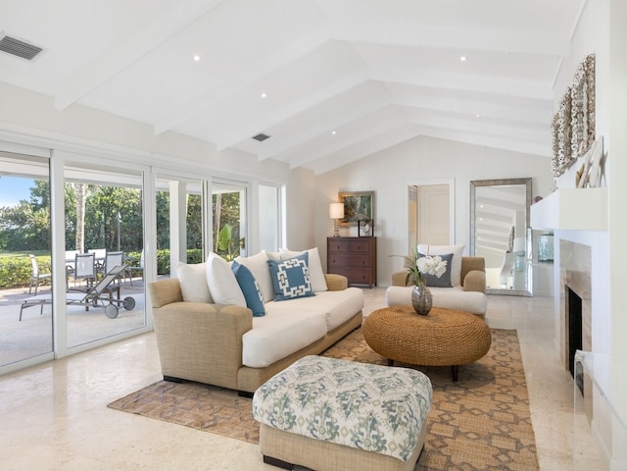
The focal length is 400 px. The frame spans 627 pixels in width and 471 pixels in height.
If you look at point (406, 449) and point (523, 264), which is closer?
point (406, 449)

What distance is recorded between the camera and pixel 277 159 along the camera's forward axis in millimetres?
7203

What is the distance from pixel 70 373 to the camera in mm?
3328

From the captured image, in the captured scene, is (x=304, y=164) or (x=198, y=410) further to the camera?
(x=304, y=164)

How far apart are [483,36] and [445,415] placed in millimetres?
2871

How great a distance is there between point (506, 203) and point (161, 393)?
6.34 m

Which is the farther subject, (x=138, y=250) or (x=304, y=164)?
(x=304, y=164)

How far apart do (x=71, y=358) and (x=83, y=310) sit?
545 millimetres

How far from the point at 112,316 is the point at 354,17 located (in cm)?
389

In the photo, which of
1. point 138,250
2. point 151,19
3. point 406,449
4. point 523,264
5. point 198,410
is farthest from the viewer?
point 523,264

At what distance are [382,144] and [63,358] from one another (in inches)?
241

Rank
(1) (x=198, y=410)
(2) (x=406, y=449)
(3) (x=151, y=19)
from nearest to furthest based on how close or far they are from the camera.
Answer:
(2) (x=406, y=449) → (1) (x=198, y=410) → (3) (x=151, y=19)

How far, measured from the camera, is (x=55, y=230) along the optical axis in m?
3.73

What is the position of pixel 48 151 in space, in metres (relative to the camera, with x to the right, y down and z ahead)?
(-2.42, -0.76, 3.69)

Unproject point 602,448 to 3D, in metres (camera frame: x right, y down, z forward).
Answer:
(1.43, 1.06, 2.01)

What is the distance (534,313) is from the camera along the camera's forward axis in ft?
18.0

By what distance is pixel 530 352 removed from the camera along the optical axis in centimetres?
376

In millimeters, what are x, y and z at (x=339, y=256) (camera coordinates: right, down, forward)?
(513, 416, 7988)

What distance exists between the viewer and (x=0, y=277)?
339cm

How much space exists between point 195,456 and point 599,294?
2.27 metres

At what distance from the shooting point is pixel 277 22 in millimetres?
3537

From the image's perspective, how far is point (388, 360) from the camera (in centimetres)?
343

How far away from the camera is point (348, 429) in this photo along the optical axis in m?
1.77
